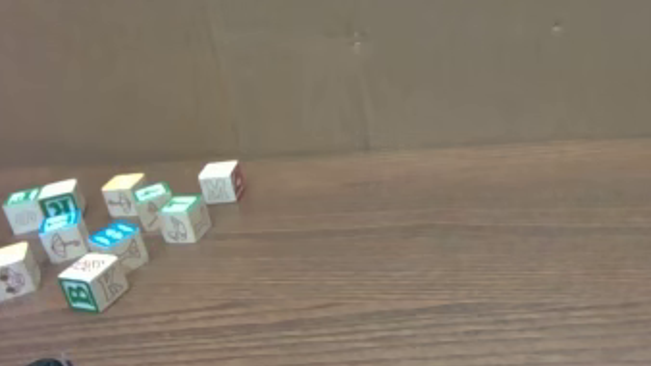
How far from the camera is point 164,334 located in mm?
440

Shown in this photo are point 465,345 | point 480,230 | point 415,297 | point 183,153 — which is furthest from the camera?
point 183,153

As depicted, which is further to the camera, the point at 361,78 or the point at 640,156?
the point at 361,78

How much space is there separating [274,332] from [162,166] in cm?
36.9

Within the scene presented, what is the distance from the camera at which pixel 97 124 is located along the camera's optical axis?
763 mm

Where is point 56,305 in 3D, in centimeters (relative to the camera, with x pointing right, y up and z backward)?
(-19.8, -9.1, -50.1)

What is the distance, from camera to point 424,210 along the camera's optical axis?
1.719 ft

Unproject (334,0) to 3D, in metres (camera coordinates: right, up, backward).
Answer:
(0.010, 0.175, -0.601)

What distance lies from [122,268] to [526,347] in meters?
0.301

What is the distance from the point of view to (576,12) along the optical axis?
538mm

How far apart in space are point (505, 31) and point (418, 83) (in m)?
0.099

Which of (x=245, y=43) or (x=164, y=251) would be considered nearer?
(x=164, y=251)

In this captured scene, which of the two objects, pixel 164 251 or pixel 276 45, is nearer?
pixel 164 251

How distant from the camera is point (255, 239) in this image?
1.754 feet

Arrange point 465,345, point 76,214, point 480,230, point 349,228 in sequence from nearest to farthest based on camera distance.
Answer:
point 465,345 < point 480,230 < point 349,228 < point 76,214

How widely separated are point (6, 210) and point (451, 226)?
412 millimetres

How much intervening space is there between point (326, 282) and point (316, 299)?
2.1cm

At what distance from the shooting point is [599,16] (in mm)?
533

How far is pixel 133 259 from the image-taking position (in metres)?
0.522

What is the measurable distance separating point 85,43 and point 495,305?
54.0 cm

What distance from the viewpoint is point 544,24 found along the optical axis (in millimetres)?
552

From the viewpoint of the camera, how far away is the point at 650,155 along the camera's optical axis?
53.7 centimetres

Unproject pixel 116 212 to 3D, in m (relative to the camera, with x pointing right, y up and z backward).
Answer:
(-0.192, -0.027, -0.617)
